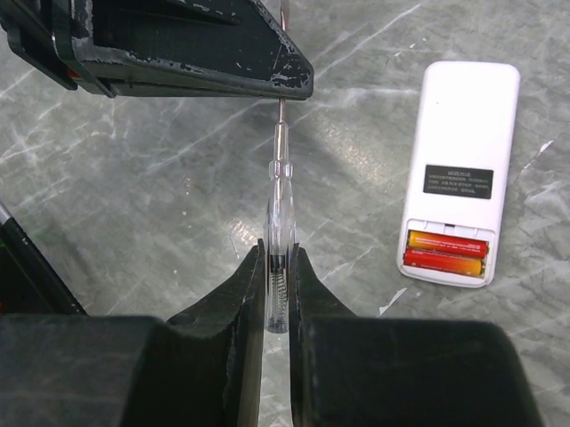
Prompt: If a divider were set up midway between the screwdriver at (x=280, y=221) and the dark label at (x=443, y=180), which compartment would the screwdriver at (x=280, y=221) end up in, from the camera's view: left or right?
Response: left

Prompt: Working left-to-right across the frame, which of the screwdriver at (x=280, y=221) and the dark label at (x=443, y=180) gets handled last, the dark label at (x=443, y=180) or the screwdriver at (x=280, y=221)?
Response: the dark label

